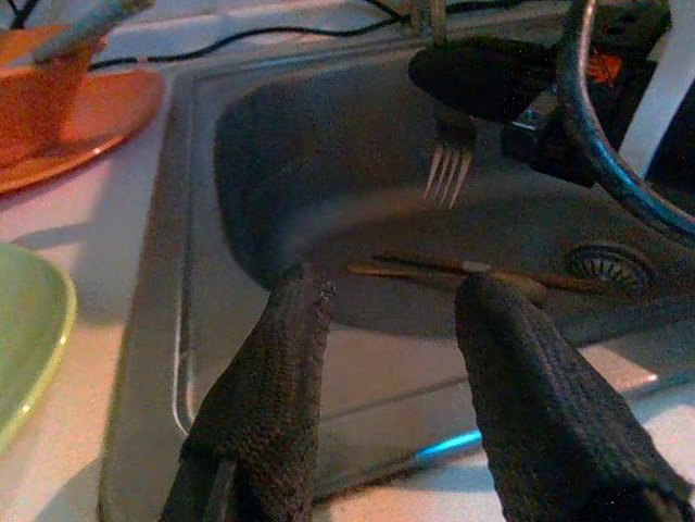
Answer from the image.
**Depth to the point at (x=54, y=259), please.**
Roughly 20.9 cm from the viewpoint.

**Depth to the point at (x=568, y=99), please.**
Roughly 11.1 cm from the viewpoint.

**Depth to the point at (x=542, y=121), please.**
Roughly 14.9 cm from the viewpoint.

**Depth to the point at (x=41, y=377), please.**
Roughly 13.5 cm from the viewpoint.

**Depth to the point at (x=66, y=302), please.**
Roughly 15.8 cm from the viewpoint.

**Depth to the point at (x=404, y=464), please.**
Roughly 11.7 cm from the viewpoint.

